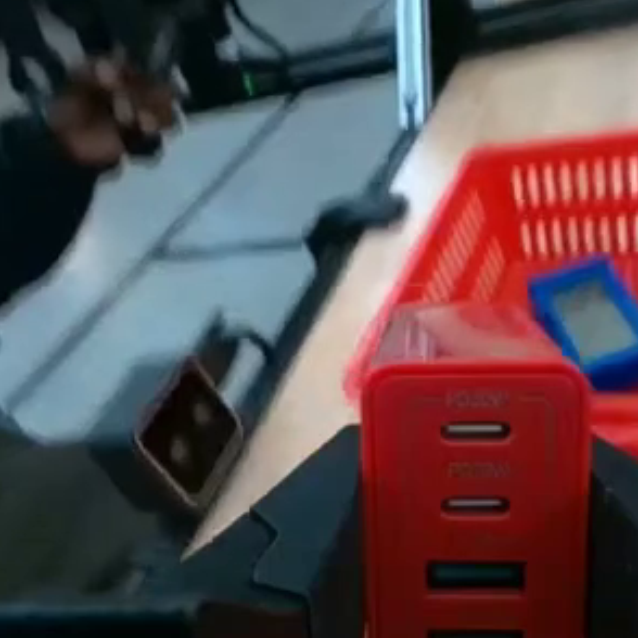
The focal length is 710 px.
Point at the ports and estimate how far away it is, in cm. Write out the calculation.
Position in the image: (476, 569)
Edges: (428, 576), (521, 576)
Apparent size = 521 - 428 = 93 px
Physical size ≈ 1.1 cm
Distance from the camera = focal length × physical size / apparent size = 710 × 1.1 / 93 = 8.4 cm
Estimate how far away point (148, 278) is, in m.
2.308
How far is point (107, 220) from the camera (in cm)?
280.4
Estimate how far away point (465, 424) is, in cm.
8.2
